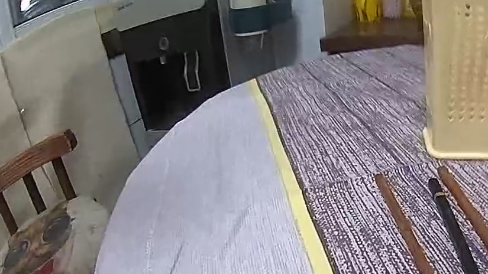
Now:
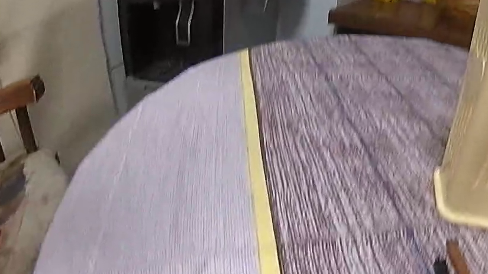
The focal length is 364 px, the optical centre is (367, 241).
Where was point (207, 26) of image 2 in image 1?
[212, 72]
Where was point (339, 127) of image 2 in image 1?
[341, 115]
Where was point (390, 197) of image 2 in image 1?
[388, 151]
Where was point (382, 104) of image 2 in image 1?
[374, 95]
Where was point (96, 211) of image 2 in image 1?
[149, 199]
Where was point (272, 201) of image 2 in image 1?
[293, 166]
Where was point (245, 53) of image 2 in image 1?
[252, 81]
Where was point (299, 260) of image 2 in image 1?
[320, 197]
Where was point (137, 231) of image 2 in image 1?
[188, 203]
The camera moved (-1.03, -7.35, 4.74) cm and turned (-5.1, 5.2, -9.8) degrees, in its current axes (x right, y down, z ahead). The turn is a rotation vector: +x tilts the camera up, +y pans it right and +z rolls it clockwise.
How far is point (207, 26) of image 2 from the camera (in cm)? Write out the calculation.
Match in image 1: (212, 72)
Lens distortion: too large to triangulate
Estimated depth: about 59.2 cm
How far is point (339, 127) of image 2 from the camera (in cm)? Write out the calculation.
Match in image 1: (341, 115)
Lens distortion: too large to triangulate
Estimated depth: about 31.4 cm
